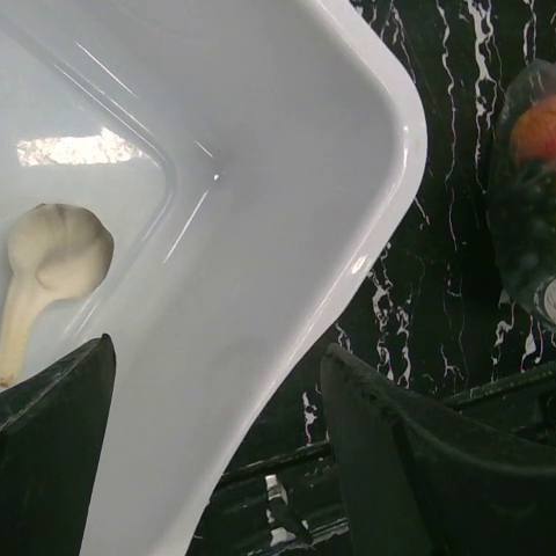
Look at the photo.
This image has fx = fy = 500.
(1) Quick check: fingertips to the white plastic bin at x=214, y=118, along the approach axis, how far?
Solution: 190 mm.
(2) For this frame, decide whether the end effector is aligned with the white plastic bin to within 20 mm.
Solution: No.
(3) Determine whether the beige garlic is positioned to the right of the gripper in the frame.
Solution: No.
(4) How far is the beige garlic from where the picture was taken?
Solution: 277 mm.
